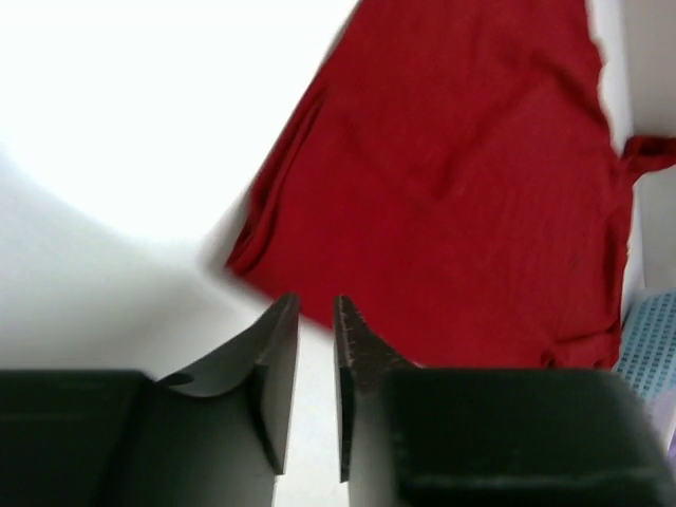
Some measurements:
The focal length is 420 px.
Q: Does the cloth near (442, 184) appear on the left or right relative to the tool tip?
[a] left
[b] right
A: [b]
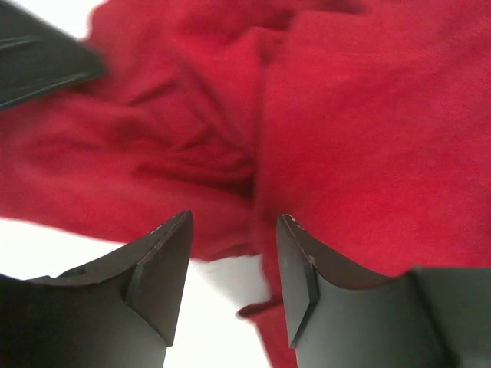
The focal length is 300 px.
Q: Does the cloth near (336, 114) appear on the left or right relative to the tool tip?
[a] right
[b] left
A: [a]
